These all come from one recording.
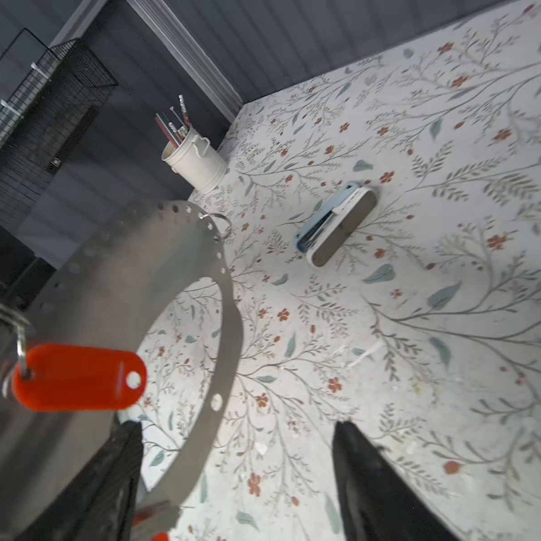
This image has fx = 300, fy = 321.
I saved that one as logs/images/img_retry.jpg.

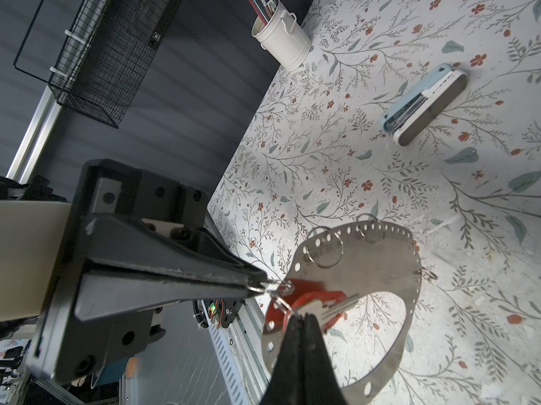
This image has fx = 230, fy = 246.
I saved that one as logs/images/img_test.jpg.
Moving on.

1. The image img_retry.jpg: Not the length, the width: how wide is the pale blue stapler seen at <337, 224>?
47 mm
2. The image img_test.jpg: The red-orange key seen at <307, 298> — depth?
106 mm
